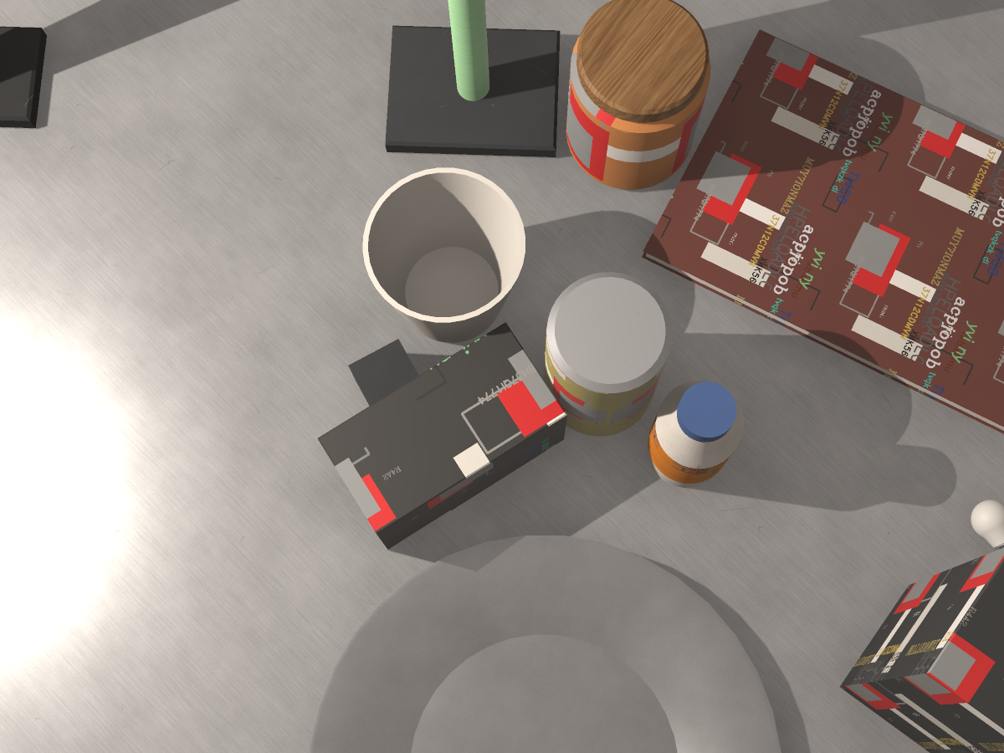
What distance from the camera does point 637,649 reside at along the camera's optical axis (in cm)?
85.0

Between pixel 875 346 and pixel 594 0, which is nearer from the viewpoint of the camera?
pixel 875 346

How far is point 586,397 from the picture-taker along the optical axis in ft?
2.597

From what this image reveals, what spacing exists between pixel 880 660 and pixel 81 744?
0.449 meters

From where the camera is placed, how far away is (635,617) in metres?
0.851

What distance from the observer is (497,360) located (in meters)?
0.825

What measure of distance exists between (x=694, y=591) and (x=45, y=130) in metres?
0.494

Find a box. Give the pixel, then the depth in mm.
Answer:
(446,436), 815 mm

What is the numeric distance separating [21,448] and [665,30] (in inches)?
17.72

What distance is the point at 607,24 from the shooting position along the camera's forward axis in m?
0.825

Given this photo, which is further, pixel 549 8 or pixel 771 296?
pixel 549 8

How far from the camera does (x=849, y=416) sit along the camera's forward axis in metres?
0.888

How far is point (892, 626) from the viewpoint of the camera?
823 mm

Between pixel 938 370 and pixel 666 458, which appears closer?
pixel 666 458

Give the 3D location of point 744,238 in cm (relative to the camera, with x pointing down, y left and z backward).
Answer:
(-8.4, -14.7, -90.2)

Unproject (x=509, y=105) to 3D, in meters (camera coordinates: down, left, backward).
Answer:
(-0.168, -0.004, -0.922)

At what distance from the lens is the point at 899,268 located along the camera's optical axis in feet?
2.939

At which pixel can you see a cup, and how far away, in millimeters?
(445, 251), 911 millimeters

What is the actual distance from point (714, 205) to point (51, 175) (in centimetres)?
41.3
